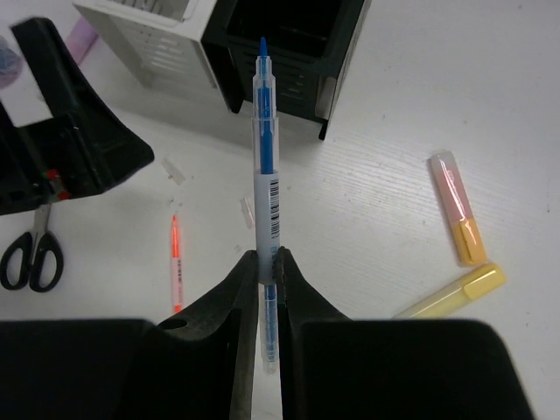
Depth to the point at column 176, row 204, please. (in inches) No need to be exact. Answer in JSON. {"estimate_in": 15}
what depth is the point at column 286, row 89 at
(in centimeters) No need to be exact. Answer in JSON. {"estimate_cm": 31}
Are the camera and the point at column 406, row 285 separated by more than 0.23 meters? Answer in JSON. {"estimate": true}
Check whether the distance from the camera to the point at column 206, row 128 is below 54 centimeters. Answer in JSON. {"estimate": true}
